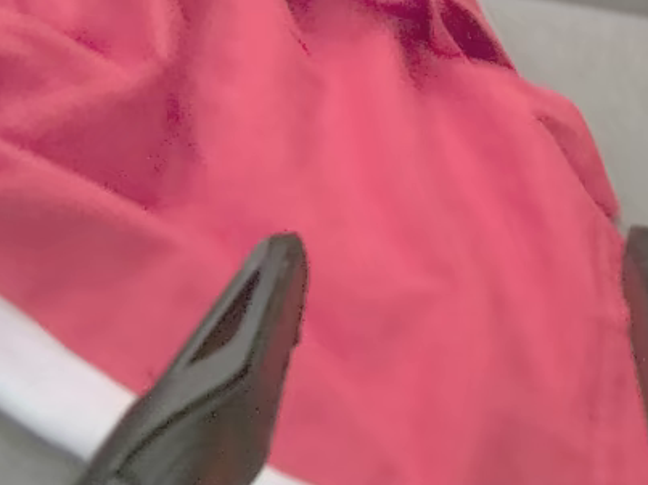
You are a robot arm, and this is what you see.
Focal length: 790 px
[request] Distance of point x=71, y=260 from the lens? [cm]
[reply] 18.7 cm
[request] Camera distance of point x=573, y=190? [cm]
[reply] 19.5 cm
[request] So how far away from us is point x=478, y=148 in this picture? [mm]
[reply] 213 mm
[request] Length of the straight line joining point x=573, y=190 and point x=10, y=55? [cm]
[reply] 15.6 cm
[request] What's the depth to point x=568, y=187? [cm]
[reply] 19.6 cm
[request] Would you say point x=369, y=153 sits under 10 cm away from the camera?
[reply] nope
